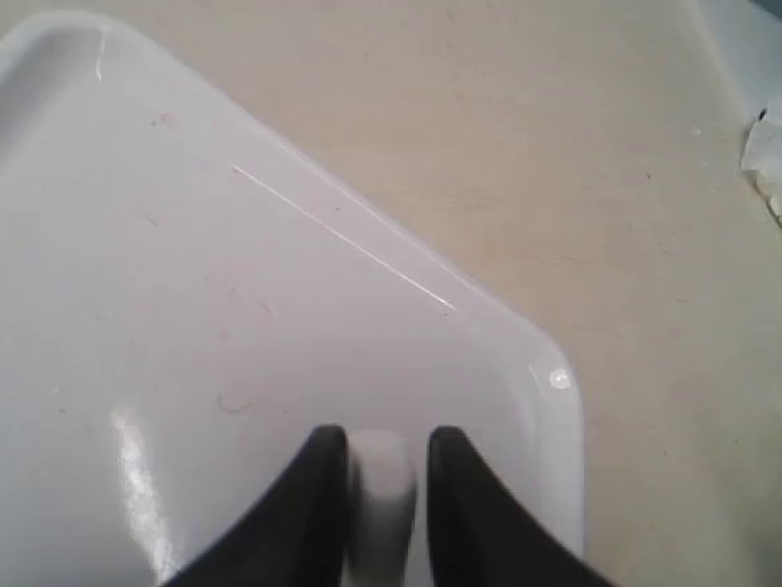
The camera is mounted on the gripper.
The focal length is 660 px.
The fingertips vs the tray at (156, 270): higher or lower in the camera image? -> Lower
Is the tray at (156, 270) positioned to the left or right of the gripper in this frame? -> Left
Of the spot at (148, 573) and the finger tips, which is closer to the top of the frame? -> The finger tips
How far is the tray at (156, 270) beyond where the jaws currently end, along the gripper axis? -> ~8.5 cm
